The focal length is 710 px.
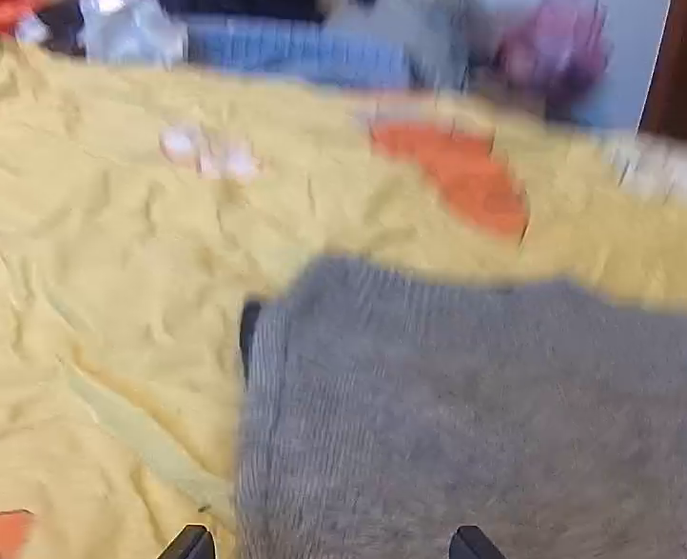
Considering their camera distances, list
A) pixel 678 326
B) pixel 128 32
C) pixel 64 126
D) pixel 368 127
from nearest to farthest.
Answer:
pixel 678 326, pixel 64 126, pixel 368 127, pixel 128 32

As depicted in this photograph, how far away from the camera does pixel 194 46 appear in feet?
2.40

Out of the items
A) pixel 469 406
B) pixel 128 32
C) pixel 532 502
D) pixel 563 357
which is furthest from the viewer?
pixel 128 32

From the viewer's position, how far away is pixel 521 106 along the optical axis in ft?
6.03

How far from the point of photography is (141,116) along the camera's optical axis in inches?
17.21

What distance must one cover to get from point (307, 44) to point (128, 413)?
575mm

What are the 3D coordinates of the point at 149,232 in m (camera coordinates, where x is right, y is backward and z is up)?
(-0.091, -0.328, 0.023)

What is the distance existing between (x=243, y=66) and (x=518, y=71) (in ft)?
4.31

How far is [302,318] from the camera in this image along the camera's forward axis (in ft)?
0.86

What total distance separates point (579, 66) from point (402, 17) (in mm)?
568

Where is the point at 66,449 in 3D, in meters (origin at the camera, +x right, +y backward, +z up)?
(-0.090, -0.212, -0.053)

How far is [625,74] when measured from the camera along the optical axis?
213.2 centimetres

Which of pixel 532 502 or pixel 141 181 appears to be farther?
pixel 141 181

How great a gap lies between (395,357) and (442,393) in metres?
0.02

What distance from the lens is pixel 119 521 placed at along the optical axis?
7.51 inches

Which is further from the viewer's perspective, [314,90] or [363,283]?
[314,90]

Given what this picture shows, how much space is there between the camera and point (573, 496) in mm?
211

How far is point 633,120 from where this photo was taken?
2.20m

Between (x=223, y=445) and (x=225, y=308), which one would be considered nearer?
(x=223, y=445)

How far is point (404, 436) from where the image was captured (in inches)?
8.69

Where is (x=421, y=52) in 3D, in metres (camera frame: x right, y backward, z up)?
(0.184, -1.640, 0.545)

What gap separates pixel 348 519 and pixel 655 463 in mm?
121

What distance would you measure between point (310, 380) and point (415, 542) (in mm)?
71
